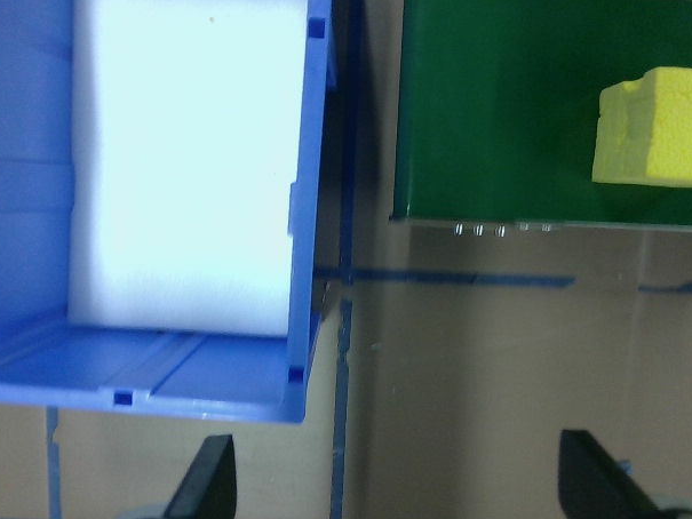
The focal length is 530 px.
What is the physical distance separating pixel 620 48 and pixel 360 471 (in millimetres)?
406

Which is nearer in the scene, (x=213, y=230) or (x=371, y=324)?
(x=213, y=230)

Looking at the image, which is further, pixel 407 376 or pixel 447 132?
pixel 407 376

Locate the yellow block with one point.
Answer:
(658, 141)

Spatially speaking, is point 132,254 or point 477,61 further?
point 132,254

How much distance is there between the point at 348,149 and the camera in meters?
0.44

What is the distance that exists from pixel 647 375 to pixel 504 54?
312mm

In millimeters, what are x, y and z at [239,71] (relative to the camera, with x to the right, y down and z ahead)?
(-80, -142, 399)

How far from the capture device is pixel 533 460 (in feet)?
1.59

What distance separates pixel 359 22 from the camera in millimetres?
423

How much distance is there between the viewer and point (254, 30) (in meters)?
0.40

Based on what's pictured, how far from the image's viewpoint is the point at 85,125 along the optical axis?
0.40 m

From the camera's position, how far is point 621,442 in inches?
18.88

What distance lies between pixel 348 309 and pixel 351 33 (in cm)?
22.9

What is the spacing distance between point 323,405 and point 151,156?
26.0cm

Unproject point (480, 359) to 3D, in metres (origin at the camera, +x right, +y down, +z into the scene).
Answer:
(0.120, 0.089, 0.471)

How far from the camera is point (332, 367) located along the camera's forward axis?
477 millimetres

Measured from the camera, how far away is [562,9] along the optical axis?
34.9 centimetres
